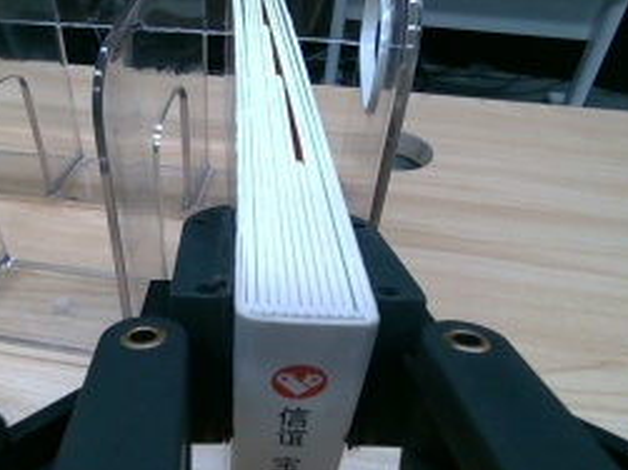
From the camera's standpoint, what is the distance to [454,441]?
66mm

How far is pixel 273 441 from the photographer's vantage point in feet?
0.27

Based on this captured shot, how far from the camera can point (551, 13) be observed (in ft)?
5.44

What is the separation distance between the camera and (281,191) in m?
0.09

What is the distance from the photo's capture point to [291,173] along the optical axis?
0.10 m

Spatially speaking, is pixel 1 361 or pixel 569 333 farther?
pixel 569 333

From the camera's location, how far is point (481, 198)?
325 mm

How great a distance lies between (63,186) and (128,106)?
148mm

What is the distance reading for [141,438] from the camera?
2.11 inches

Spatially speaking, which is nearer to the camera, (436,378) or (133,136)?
(436,378)

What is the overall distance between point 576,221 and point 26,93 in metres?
0.29

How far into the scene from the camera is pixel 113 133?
15.4 centimetres

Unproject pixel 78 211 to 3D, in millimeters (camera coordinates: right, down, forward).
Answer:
(-129, -13, 282)

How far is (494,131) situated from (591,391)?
8.08 inches

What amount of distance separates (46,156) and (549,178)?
0.29 metres

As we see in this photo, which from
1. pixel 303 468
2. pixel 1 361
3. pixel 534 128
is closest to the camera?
pixel 303 468

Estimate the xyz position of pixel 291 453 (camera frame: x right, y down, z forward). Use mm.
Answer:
(-4, 34, 84)

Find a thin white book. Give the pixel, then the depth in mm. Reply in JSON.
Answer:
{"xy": [288, 163], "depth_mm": 98}
